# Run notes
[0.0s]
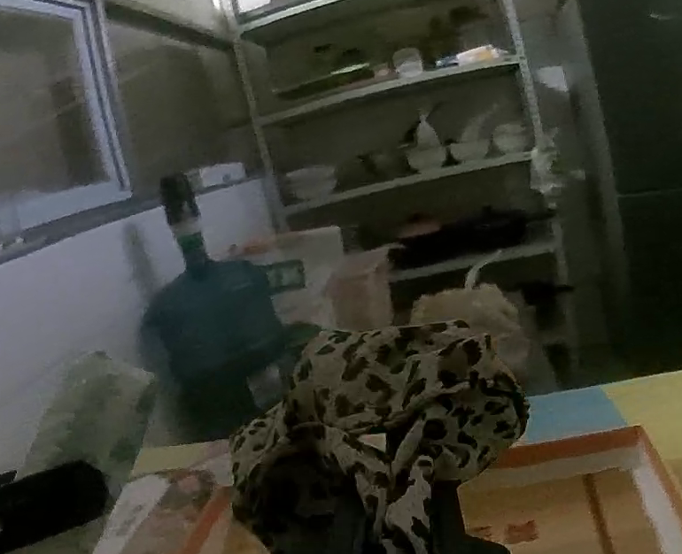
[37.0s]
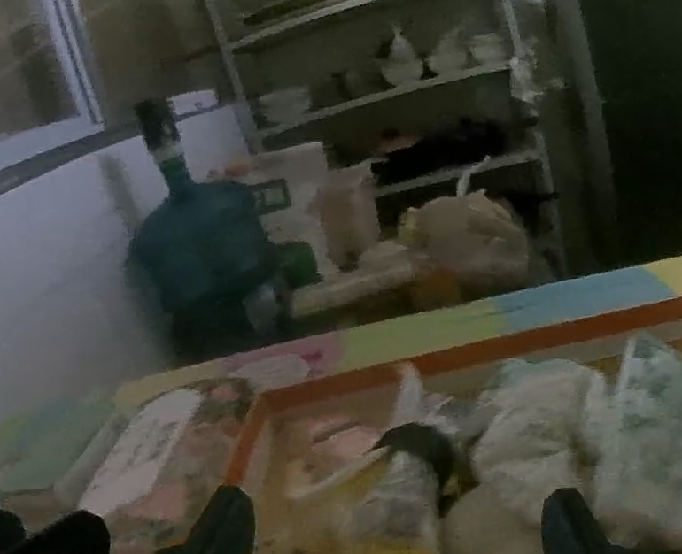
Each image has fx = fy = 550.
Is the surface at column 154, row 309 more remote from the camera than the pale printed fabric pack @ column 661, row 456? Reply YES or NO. YES.
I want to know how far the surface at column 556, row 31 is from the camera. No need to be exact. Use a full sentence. The picture puts the surface at column 556, row 31 at a depth of 1.8 meters.
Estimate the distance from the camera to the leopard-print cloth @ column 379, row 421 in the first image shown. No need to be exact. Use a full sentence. In camera coordinates, the leopard-print cloth @ column 379, row 421 in the first image shown has a depth of 0.1 meters.
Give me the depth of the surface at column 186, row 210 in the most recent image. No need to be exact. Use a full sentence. Seen from the camera, the surface at column 186, row 210 in the most recent image lies at a depth of 1.0 meters.
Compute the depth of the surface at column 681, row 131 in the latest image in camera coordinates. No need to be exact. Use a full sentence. The picture puts the surface at column 681, row 131 in the latest image at a depth of 1.5 meters.
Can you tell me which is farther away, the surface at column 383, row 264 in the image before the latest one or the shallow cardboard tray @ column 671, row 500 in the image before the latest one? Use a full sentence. Checking the surface at column 383, row 264 in the image before the latest one against the shallow cardboard tray @ column 671, row 500 in the image before the latest one, the farther from the camera turns out to be the surface at column 383, row 264 in the image before the latest one.
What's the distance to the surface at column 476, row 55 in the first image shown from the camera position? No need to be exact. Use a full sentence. The distance between the lens and the surface at column 476, row 55 in the first image shown is 1.8 meters.
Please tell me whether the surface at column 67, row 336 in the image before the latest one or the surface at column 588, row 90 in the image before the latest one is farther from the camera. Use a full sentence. Between the surface at column 67, row 336 in the image before the latest one and the surface at column 588, row 90 in the image before the latest one, the greater distance from the camera belongs to the surface at column 588, row 90 in the image before the latest one.
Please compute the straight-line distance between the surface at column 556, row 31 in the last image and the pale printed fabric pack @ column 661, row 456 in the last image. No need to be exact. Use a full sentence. Going straight from the surface at column 556, row 31 in the last image to the pale printed fabric pack @ column 661, row 456 in the last image covers 2.0 meters.
